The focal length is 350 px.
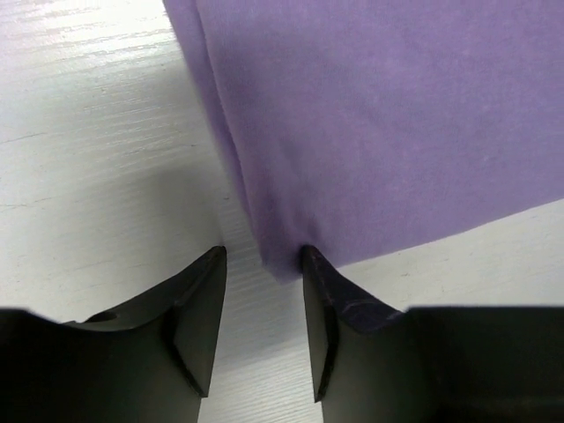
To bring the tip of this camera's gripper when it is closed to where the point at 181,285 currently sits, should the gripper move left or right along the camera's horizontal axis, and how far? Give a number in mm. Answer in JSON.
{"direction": "left", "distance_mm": 21}

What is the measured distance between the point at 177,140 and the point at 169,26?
1.48 inches

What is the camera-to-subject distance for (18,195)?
12.3cm

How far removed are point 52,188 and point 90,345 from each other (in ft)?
0.33

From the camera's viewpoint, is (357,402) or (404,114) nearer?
(357,402)

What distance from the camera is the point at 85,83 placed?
11.4 cm

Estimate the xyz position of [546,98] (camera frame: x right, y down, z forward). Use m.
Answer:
(0.122, -0.052, 0.154)

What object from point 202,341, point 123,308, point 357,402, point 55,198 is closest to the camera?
point 357,402

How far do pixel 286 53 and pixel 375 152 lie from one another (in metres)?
0.05

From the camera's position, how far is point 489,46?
13.8cm

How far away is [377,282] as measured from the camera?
0.18 meters

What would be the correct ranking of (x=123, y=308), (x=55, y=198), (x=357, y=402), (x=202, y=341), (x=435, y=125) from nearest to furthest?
(x=357, y=402)
(x=123, y=308)
(x=202, y=341)
(x=55, y=198)
(x=435, y=125)

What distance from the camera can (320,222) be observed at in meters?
0.15

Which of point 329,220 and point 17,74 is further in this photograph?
point 329,220

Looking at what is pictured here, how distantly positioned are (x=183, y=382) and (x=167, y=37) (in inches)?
4.14

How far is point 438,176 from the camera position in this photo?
15.6cm

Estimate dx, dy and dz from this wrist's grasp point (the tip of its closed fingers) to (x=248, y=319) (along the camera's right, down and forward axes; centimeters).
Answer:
(-0.8, 3.5, 2.0)

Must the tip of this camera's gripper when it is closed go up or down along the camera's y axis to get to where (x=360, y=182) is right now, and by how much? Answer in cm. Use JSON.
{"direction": "up", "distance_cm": 3.1}

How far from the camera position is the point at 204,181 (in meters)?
0.14

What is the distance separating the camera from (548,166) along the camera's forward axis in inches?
6.62

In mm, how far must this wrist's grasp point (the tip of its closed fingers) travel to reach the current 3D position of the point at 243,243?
10

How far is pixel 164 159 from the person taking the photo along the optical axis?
130 millimetres

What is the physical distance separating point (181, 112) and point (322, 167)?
0.06 m

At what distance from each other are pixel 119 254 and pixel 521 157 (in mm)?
187

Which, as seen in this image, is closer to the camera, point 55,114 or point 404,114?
point 55,114

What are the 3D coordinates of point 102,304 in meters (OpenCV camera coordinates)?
(-0.075, 0.039, 0.149)

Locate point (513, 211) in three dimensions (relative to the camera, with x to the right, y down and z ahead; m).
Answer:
(0.124, -0.002, 0.178)
